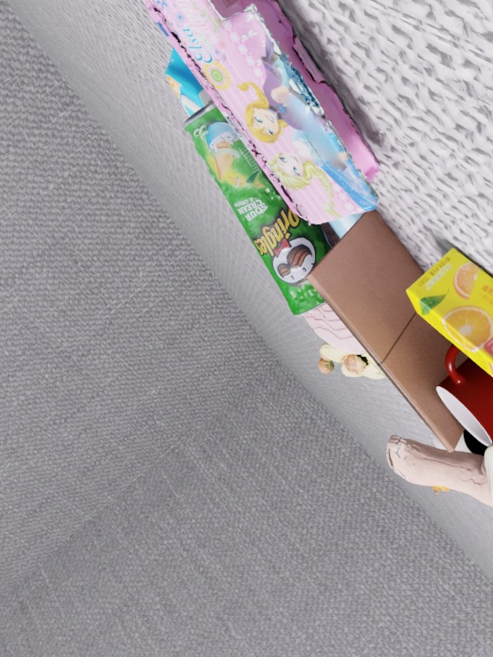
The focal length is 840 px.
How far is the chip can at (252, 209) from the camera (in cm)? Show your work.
Opposite edges: (206, 106), (323, 304)
Real size across the view ≈ 22.8 cm
Size in the image = √((323 - 206)² + (304 - 106)²) = 230 px
Distance from the camera = focal length × real size / size in the image = 840 × 22.8 / 230 = 83.3 cm
